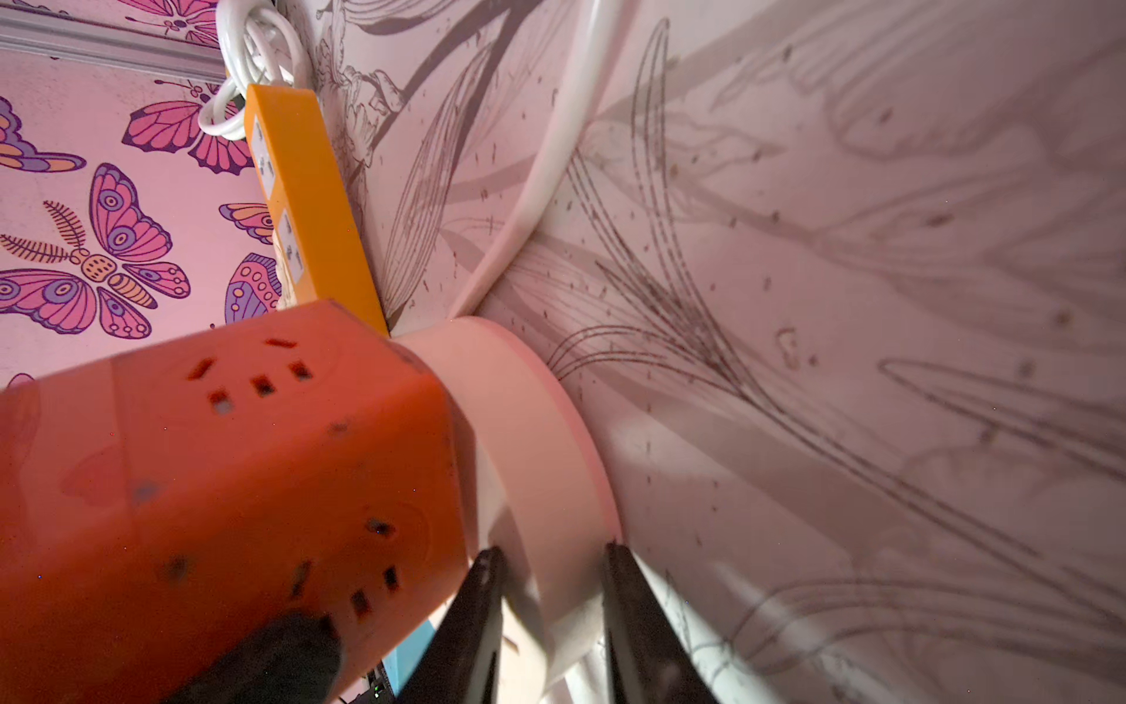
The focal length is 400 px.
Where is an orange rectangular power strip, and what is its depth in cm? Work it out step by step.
Position in the image: (322, 260)
Edges: (274, 223), (347, 201)
Apparent span = sqrt((347 - 274)^2 + (223 - 201)^2) = 76 px
True span: about 4.4 cm
Depth = focal length * true span / apparent span = 400 * 4.4 / 76 = 23.2 cm
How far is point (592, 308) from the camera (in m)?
0.099
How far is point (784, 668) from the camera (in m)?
0.075
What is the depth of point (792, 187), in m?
0.060
